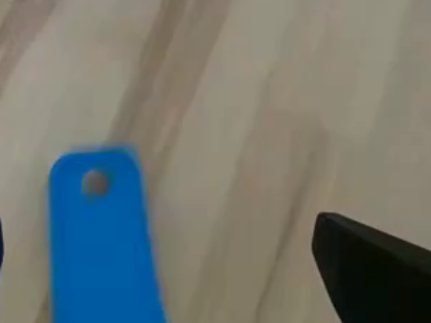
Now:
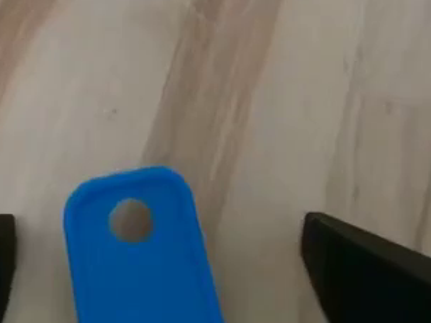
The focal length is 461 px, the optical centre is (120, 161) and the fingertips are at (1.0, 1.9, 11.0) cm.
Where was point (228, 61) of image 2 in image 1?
[175, 76]
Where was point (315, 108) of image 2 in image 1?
[233, 114]
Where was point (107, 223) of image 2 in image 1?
[80, 184]
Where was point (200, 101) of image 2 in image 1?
[151, 103]
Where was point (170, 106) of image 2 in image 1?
[129, 105]
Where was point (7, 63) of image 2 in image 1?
[8, 63]
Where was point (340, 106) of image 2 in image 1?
[251, 114]
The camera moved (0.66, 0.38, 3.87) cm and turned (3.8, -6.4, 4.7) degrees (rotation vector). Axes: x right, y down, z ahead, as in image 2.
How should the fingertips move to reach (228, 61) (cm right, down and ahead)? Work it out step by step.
In image 1: (175, 76)
Lens distortion: small
Corrected for the turn = (175, 76) rotated by (-3.8, 6.4, -4.7) degrees = (221, 100)
Shift in y = 100 − 61 = 39 px
Pixels from centre = 100 − 161 = -61 px
Depth = (focal length × move down − pixels from centre × move ahead) ÷ shift = (461 × 0.38 − (-61) × 3.87) ÷ 39 = (175.18 − (-236.07)) ÷ 39 = 411.25 ÷ 39 = 10.5 cm
Right of the camera = (x − centre x) × depth ÷ focal length = (228 − 120) × 10.5 ÷ 461 = 2.5 cm
Down from the camera = (y − centre y) × depth ÷ focal length = (61 − 161) × 10.5 ÷ 461 = -2.3 cm
From the fingertips = (right, down, depth) − fingertips = (2.5, -2.3, 10.5) − (1.0, 1.9, 11.0) = (1.5, -4.2, -0.5) cm
Between the fingers? no
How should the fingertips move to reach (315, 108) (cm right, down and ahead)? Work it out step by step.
In image 1: (233, 114)
Lens distortion: small
Corrected for the turn = (233, 114) rotated by (-3.8, 6.4, -4.7) degrees = (285, 132)
Shift in x = 285 − 315 = -30 px
Pixels from centre = 285 − 120 = 165 px
Depth = (focal length × move right − pixels from centre × move ahead) ÷ shift = (461 × 0.66 − 165 × 3.87) ÷ (-30) = (304.26 − 638.55) ÷ (-30) = -334.29 ÷ (-30) = 11.1 cm
Right of the camera = (x − centre x) × depth ÷ focal length = (315 − 120) × 11.1 ÷ 461 = 4.7 cm
Down from the camera = (y − centre y) × depth ÷ focal length = (108 − 161) × 11.1 ÷ 461 = -1.3 cm
From the fingertips = (right, down, depth) − fingertips = (4.7, -1.3, 11.1) − (1.0, 1.9, 11.0) = (3.7, -3.2, 0.1) cm
Between the fingers? no
